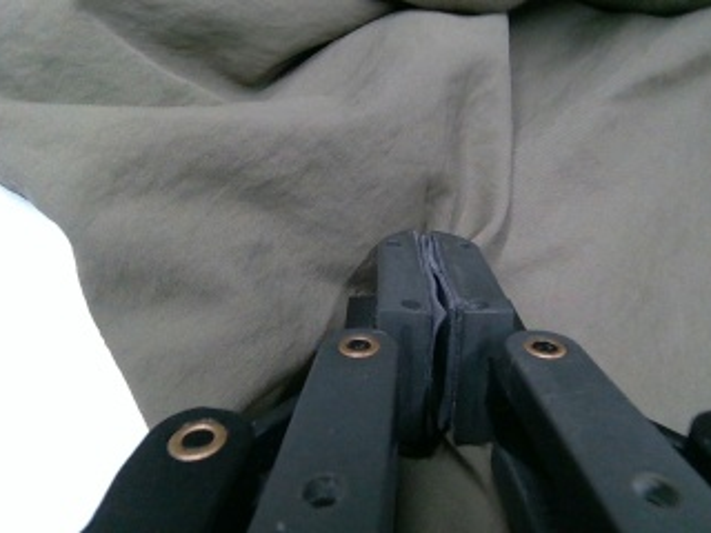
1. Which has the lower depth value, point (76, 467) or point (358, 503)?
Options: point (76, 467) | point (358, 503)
point (358, 503)
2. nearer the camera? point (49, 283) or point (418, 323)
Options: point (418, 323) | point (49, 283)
point (418, 323)
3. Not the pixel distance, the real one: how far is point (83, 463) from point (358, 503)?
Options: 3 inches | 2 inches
3 inches
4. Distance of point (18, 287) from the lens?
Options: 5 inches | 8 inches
5 inches
